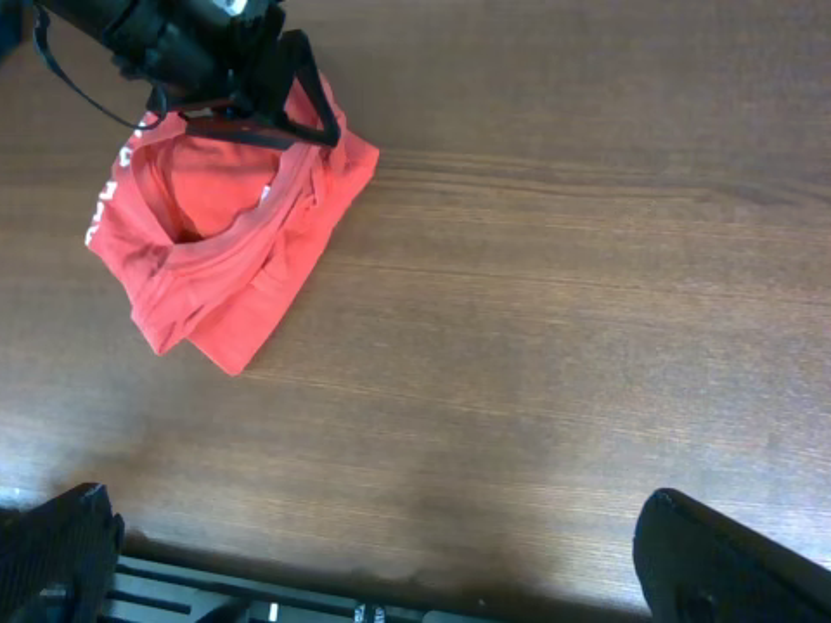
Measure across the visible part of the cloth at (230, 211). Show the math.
Physical span: about 18.3 cm
Endpoints: (126, 146), (314, 263)
Span in the image = sqrt((314 - 126)^2 + (263 - 146)^2) = 221 px
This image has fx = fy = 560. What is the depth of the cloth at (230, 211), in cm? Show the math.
Depth = focal length * physical span / span in the image = 560 * 18.3 / 221 = 46.4 cm
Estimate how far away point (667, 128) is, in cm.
44.4
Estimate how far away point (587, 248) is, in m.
0.439
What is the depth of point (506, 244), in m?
0.452
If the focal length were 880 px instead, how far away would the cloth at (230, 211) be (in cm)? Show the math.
Depth = focal length * physical span / span in the image = 880 * 18.3 / 221 = 72.9 cm
